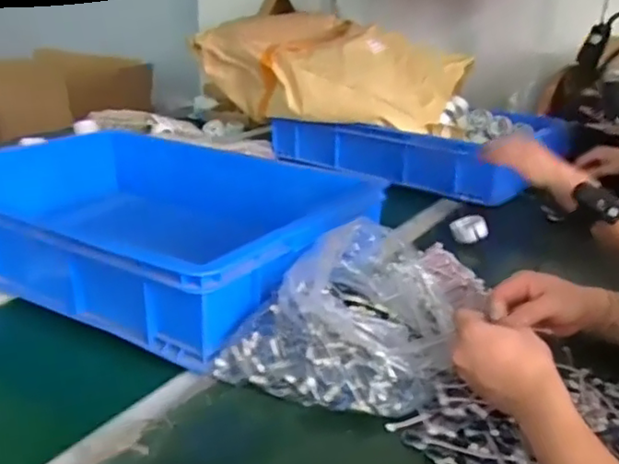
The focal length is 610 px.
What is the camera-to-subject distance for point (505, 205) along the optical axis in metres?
1.16

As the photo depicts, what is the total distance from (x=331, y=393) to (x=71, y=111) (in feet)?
6.19

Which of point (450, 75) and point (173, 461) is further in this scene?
point (450, 75)

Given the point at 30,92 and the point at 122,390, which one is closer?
the point at 122,390

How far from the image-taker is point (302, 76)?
4.152 feet

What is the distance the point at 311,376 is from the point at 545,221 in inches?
28.81

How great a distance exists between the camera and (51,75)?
2094 millimetres

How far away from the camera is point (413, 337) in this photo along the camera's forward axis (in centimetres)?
66.7

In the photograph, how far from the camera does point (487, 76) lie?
1.71m

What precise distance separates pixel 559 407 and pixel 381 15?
1837 millimetres

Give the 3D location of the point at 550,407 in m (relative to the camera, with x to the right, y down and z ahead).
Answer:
(0.189, 0.138, 0.480)

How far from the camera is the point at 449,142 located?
1.17 metres

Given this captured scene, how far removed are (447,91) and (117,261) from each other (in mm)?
954

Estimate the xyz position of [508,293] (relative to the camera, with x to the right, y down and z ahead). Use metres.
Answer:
(0.210, 0.065, 0.645)

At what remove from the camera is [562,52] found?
1514 millimetres

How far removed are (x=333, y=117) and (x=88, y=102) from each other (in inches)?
49.28

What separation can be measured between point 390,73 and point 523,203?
0.43 meters

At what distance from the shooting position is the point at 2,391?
0.84 meters

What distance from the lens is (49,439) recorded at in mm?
884

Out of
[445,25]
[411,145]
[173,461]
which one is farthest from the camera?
[445,25]

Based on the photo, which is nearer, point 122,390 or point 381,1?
point 122,390

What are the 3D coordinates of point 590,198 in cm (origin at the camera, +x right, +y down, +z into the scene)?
(40.1, -4.8, 87.1)

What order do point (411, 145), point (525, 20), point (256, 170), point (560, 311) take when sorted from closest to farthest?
point (560, 311), point (256, 170), point (411, 145), point (525, 20)
